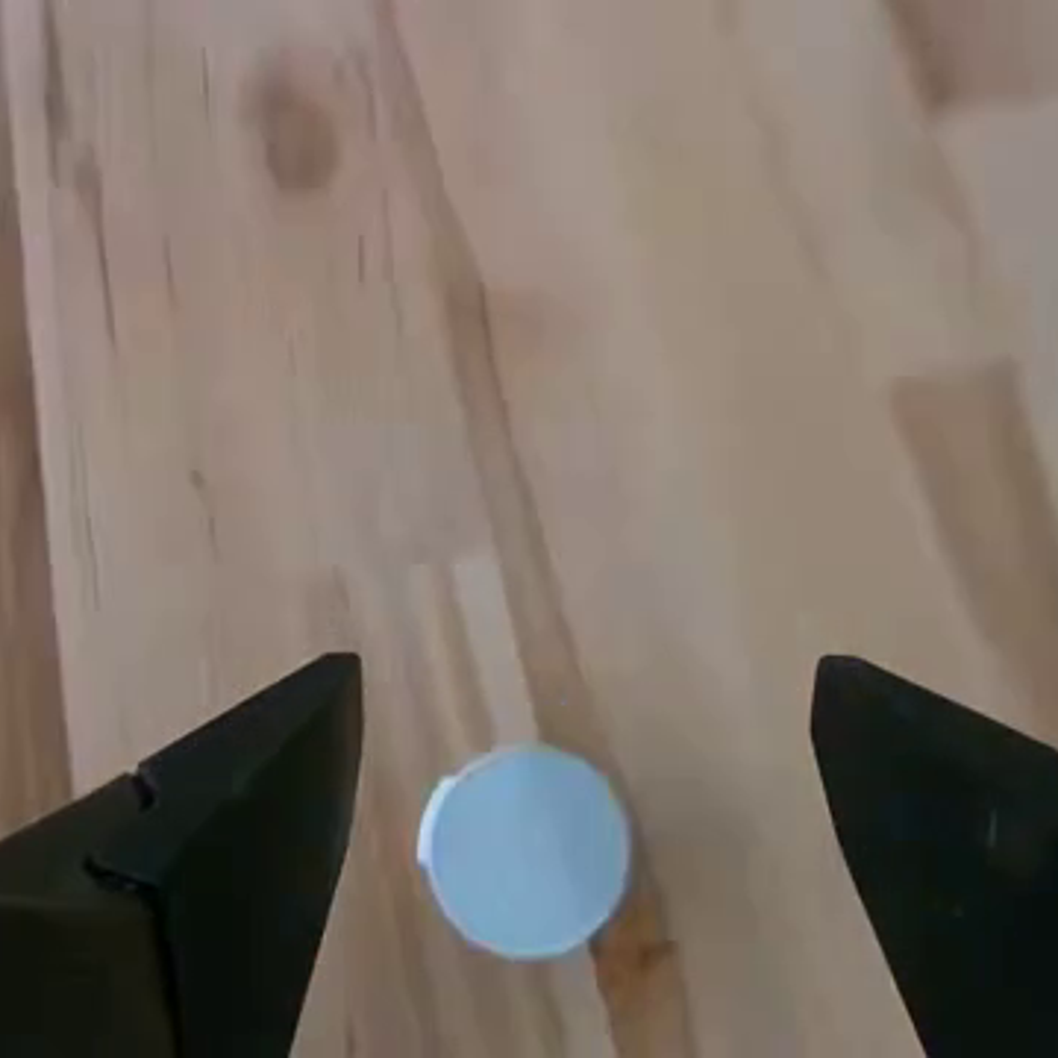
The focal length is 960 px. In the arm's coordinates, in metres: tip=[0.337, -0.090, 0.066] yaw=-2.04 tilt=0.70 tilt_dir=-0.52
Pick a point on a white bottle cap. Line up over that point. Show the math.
White bottle cap: pixel (527, 853)
Going straight down, the gripper lands at: (554, 777)
Error right in the picture ≈ -0.009 m
Error up in the picture ≈ -0.016 m
Picture right, in the arm's axes = (cos(yaw), sin(yaw)) = (cos(-2.04), sin(-2.04)) = (-0.452, -0.892)
Picture up, in the arm's axes = (-sin(yaw), cos(yaw)) = (0.892, -0.452)
Move = error right * picture right + error up * picture up = -0.009 * (-0.452, -0.892) + (-0.016) * (0.892, -0.452) = (-0.010, 0.015) m
New position = tip + move = (0.337, -0.090) + (-0.010, 0.015) = (0.327, -0.075) m
Distance to move = sqrt((-0.010)^2 + 0.015^2) = 0.018 m
Lined up before moving (within 0.02 m)? 0.018 < 0.02, so yes
